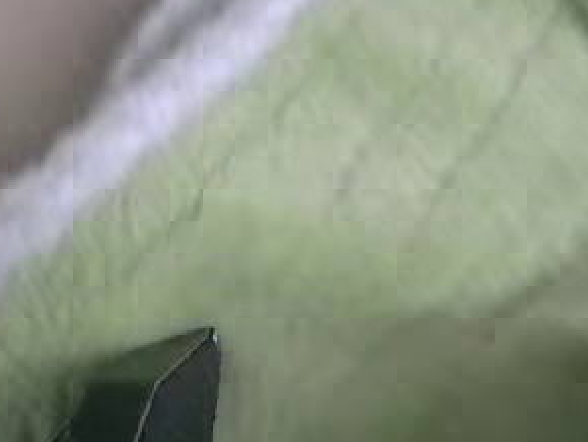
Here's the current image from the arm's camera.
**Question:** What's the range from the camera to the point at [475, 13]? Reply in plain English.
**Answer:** Looking through the camera, the point at [475, 13] is about 12.5 centimeters away.

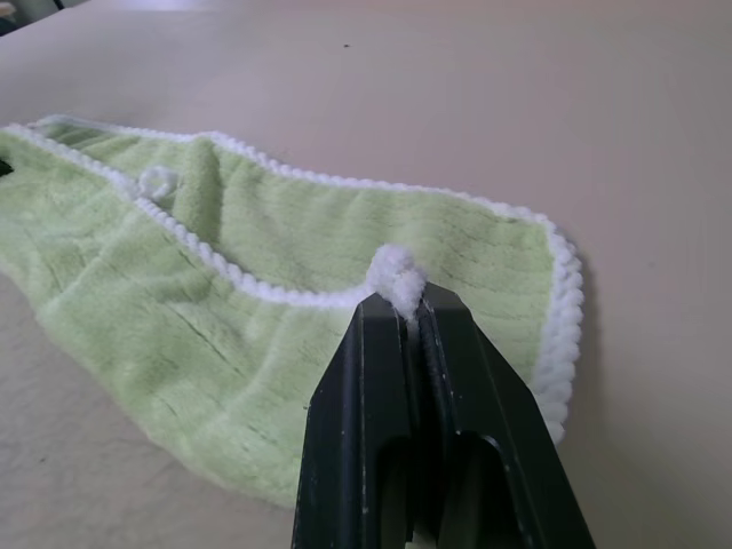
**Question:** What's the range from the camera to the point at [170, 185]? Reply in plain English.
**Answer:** Looking through the camera, the point at [170, 185] is about 22.6 centimeters away.

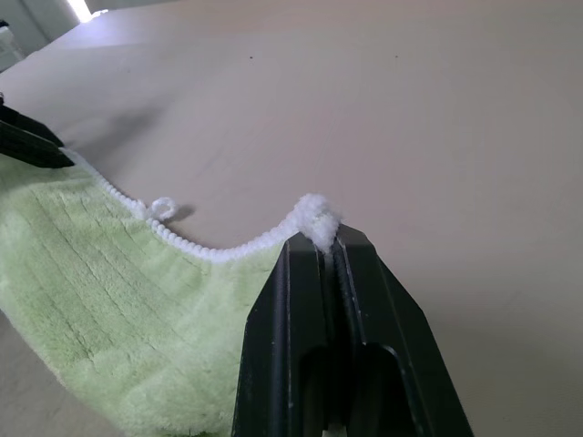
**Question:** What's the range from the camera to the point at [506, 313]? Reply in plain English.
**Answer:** Looking through the camera, the point at [506, 313] is about 14.0 centimeters away.

